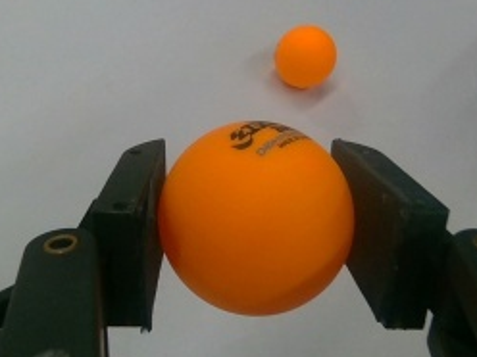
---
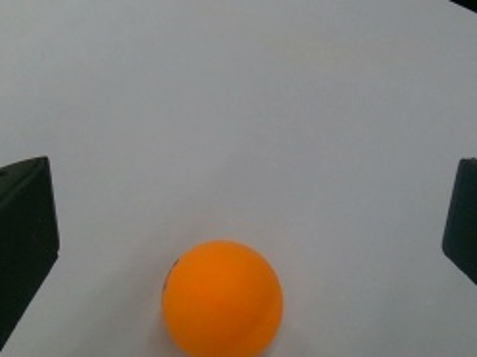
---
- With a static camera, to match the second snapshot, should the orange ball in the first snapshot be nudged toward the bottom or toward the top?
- Toward the bottom
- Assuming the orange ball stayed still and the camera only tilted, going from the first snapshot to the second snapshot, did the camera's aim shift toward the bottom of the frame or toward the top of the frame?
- Toward the top of the frame
